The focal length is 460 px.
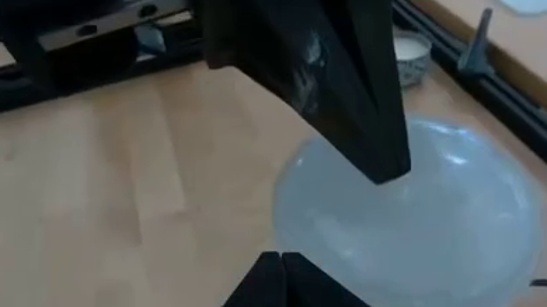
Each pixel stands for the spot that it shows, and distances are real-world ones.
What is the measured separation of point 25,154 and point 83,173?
78 millimetres

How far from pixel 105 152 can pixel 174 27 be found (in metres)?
0.207

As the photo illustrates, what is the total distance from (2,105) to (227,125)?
27.0 cm

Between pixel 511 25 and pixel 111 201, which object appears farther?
pixel 511 25

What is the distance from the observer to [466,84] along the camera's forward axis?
0.474 m

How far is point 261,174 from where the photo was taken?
409 mm

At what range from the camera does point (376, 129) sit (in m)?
0.152

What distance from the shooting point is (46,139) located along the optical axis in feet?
1.532

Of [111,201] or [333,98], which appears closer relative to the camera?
[333,98]

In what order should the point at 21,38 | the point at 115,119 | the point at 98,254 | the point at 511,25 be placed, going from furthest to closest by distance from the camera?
the point at 511,25, the point at 115,119, the point at 98,254, the point at 21,38

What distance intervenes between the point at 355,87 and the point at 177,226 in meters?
0.257

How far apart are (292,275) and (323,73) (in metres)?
0.079

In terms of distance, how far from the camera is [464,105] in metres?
0.460

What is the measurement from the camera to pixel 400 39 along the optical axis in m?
0.492

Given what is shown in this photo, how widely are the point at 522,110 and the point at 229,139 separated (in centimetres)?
26.5

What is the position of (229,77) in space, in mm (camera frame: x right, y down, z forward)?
(-51, -85, 523)

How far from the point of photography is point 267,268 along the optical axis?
92 mm

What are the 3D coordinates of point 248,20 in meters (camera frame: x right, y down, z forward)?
(-0.009, -0.044, 0.156)

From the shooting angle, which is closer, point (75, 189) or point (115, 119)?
point (75, 189)

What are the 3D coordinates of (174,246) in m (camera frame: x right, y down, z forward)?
(-0.080, 0.074, 0.358)

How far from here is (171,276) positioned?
1.105ft

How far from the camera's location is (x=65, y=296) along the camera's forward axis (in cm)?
32.9

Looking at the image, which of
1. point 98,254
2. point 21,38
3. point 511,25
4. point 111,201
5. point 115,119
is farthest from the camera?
point 511,25
